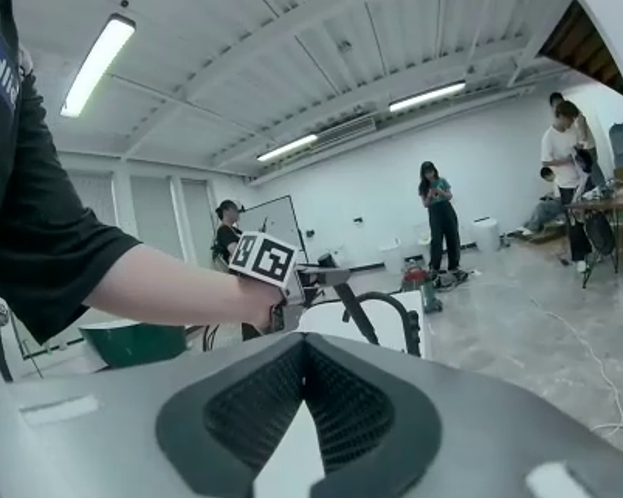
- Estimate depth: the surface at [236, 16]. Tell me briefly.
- The depth of the surface at [236, 16] is 4.9 feet.
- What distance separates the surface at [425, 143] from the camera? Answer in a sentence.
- From the look of it, the surface at [425, 143] is 15.1 feet from the camera.
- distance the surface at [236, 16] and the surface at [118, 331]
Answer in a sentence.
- The segment joining the surface at [236, 16] and the surface at [118, 331] has a length of 12.6 feet.
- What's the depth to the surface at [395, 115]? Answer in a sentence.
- Seen from the camera, the surface at [395, 115] lies at a depth of 15.2 feet.
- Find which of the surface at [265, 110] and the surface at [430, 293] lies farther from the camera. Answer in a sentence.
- In terms of distance to the camera, between the surface at [265, 110] and the surface at [430, 293] the larger belongs to the surface at [265, 110].
